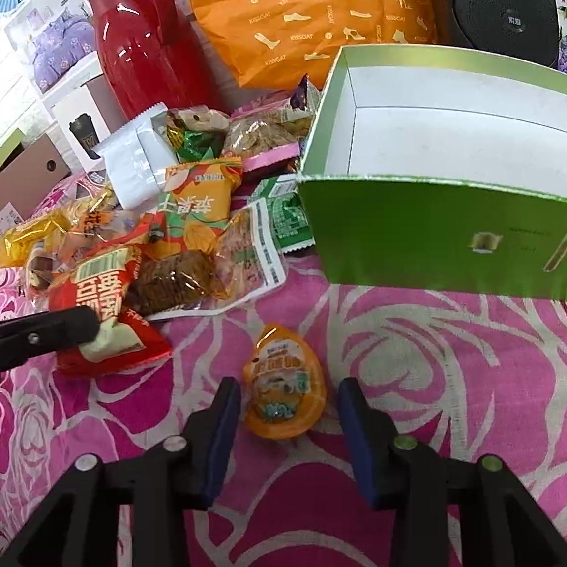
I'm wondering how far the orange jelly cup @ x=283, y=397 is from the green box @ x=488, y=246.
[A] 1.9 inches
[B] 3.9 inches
B

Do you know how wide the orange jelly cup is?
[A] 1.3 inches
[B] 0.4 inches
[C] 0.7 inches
A

